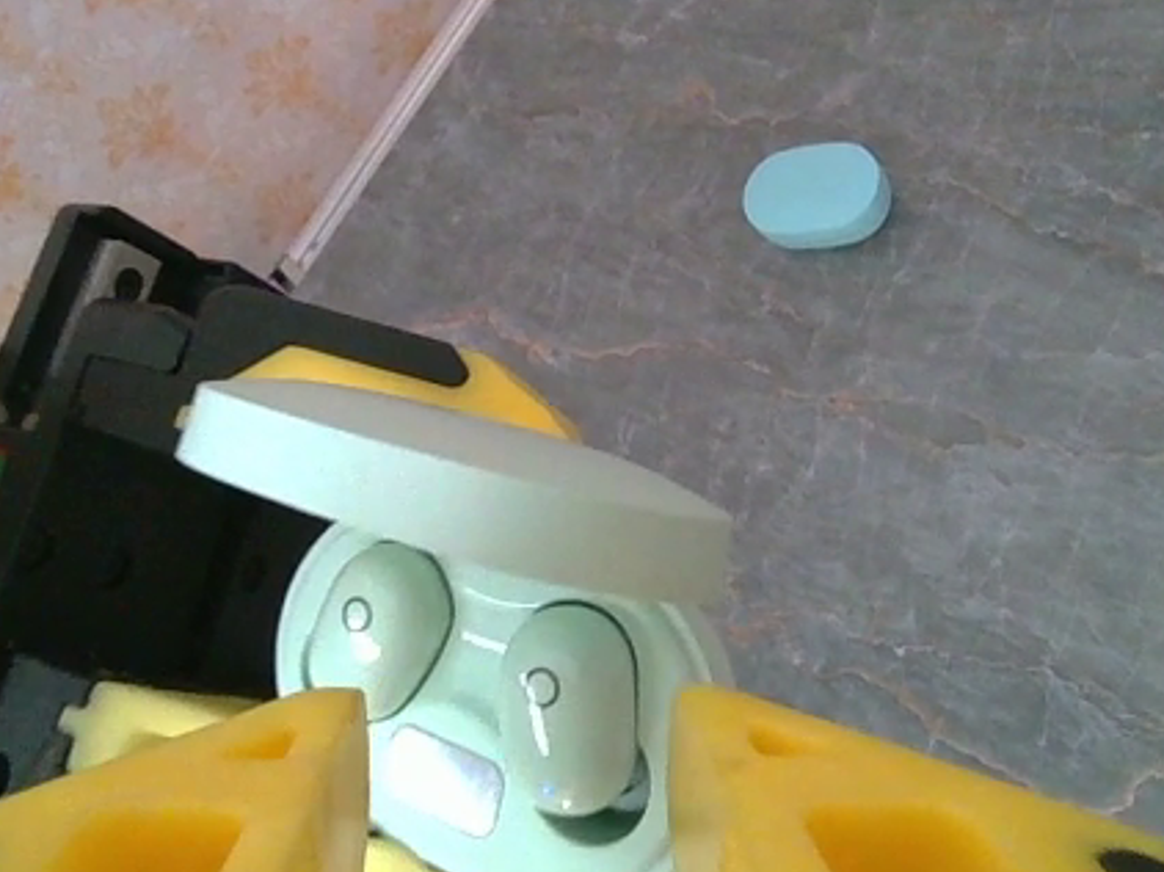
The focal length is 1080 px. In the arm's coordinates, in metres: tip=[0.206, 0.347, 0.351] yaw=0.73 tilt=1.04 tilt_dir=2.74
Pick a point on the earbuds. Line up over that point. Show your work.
Earbuds: at (362, 630)
Spot straight below the gripper: (640, 750)
Error right in the picture ~ -0.032 m
Error up in the picture ~ 0.014 m
Picture right, in the arm's axes = (cos(yaw), sin(yaw)) = (cos(0.73), sin(0.73)) = (0.745, 0.667)
Picture up, in the arm's axes = (-sin(yaw), cos(yaw)) = (-0.667, 0.745)
Move = error right * picture right + error up * picture up = -0.032 * (0.745, 0.667) + 0.014 * (-0.667, 0.745) = (-0.033, -0.011) m
Target = tip + move = (0.206, 0.347) + (-0.033, -0.011) = (0.173, 0.336) m
Distance to move = sqrt((-0.033)**2 + (-0.011)**2) = 0.035 m
Lined up before the move (within 0.02 m)? 0.035 >= 0.02, so no
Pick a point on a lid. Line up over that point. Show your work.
Lid: at (450, 478)
Spot straight below the gripper: (640, 750)
Error right in the picture ~ 0.002 m
Error up in the picture ~ 0.020 m
Picture right, in the arm's axes = (cos(yaw), sin(yaw)) = (cos(0.73), sin(0.73)) = (0.745, 0.667)
Picture up, in the arm's axes = (-sin(yaw), cos(yaw)) = (-0.667, 0.745)
Move = error right * picture right + error up * picture up = 0.002 * (0.745, 0.667) + 0.020 * (-0.667, 0.745) = (-0.012, 0.016) m
Target = tip + move = (0.206, 0.347) + (-0.012, 0.016) = (0.194, 0.363) m
Distance to move = sqrt((-0.012)**2 + 0.016**2) = 0.02000 m
Lined up before the move (within 0.02 m)? 0.02000 >= 0.02, so no
